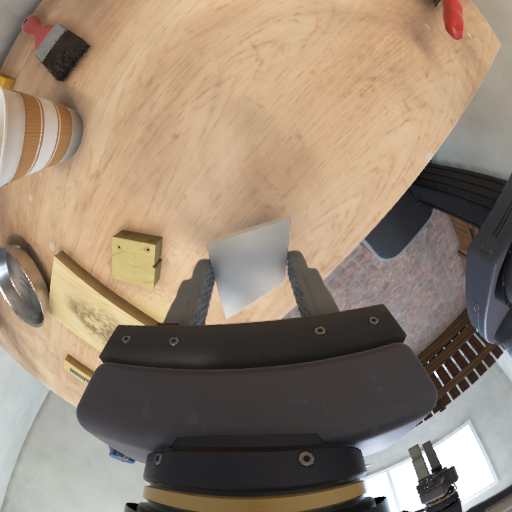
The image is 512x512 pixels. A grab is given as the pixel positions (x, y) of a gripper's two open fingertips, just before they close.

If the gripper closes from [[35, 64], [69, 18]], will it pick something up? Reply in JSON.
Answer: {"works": true}

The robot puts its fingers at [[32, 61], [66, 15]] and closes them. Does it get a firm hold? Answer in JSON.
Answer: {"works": true}

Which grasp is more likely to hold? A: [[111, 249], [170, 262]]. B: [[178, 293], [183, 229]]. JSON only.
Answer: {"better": "A", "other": "misses"}

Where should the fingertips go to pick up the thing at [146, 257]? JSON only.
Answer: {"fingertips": [[137, 219], [143, 288]]}

